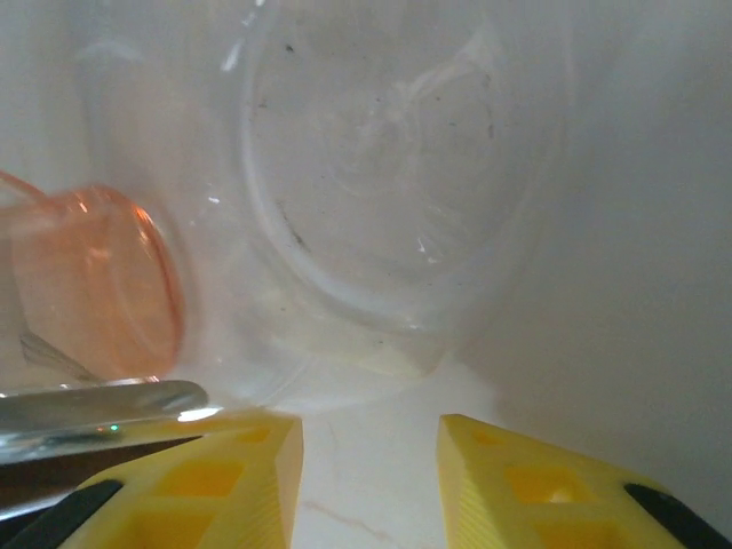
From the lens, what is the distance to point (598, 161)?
0.076 m

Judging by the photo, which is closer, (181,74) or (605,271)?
(605,271)

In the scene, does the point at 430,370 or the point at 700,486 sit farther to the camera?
the point at 430,370

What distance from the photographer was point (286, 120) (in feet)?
0.413

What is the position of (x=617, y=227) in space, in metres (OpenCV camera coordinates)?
(0.043, -0.008, 0.076)

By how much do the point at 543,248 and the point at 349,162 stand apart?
53mm

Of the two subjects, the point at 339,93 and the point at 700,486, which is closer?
the point at 700,486

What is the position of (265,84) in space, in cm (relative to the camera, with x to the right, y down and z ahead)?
(-2.8, -5.5, 12.9)

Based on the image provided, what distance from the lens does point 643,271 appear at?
74 mm

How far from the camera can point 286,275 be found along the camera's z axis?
139 mm

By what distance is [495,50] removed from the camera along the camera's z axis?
0.274ft

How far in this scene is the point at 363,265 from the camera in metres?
0.117

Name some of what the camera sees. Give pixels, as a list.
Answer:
- orange dripper (92, 280)

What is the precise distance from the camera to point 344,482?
0.139m

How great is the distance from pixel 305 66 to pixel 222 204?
0.060 m

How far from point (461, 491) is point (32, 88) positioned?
339 millimetres

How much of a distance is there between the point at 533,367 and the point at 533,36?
2.45 inches

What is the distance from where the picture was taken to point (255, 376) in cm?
16.3
